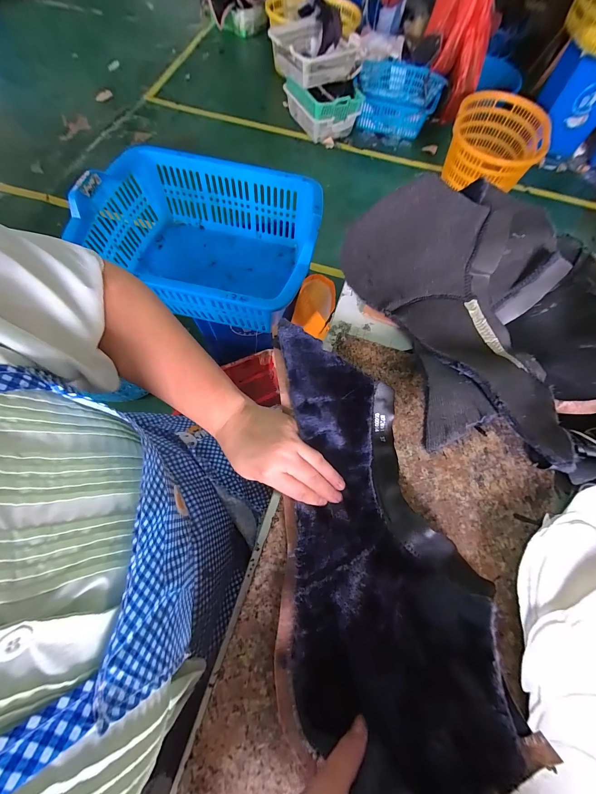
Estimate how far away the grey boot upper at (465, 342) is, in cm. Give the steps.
Edges: (431, 175), (431, 451)
Real span: about 37.0 cm
Span in the image = 451 - 175 = 276 px
Focal length: about 290 px
Depth = focal length * real span / span in the image = 290 * 37.0 / 276 = 38.9 cm
